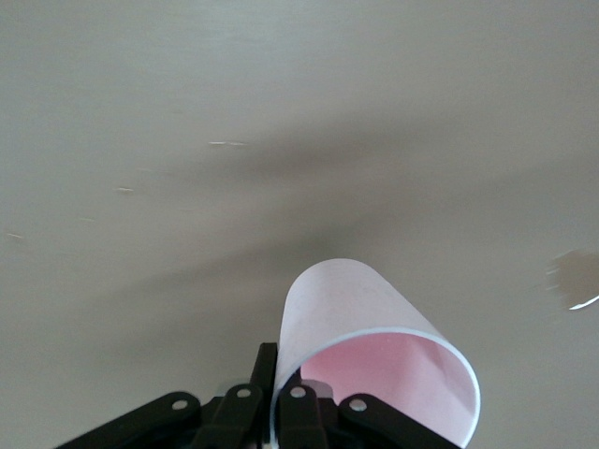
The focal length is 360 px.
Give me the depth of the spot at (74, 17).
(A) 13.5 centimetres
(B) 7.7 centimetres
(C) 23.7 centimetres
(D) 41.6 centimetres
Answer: (C)
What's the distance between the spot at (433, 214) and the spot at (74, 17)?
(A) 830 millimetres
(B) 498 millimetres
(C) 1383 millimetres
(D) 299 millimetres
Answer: (D)
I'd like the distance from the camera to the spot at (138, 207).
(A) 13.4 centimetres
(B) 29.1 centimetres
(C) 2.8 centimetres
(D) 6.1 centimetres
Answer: (B)
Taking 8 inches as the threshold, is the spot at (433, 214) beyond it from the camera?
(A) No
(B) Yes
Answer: (B)
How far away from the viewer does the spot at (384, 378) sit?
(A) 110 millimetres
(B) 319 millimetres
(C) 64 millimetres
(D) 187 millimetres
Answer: (D)
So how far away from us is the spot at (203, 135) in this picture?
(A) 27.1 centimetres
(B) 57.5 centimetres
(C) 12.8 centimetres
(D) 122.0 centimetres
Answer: (A)
